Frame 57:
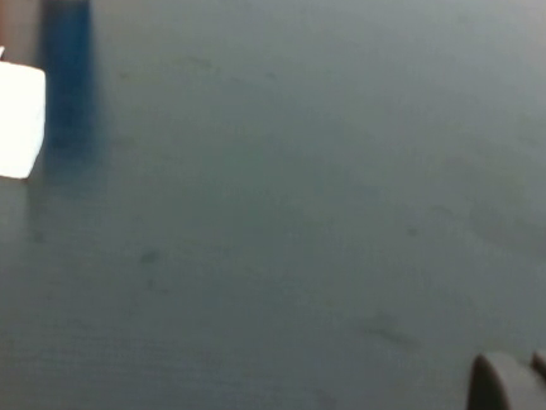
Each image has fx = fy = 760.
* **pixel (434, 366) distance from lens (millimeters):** 267
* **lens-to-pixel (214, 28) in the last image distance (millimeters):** 414
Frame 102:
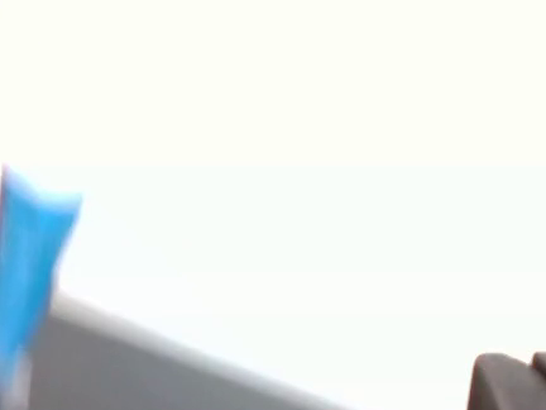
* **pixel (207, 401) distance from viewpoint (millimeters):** 553
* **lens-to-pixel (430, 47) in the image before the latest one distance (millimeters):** 449
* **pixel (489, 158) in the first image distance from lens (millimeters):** 372
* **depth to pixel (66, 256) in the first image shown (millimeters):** 266
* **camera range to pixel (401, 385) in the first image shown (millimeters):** 257
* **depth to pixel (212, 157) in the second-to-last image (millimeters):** 328
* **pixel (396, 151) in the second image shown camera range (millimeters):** 595
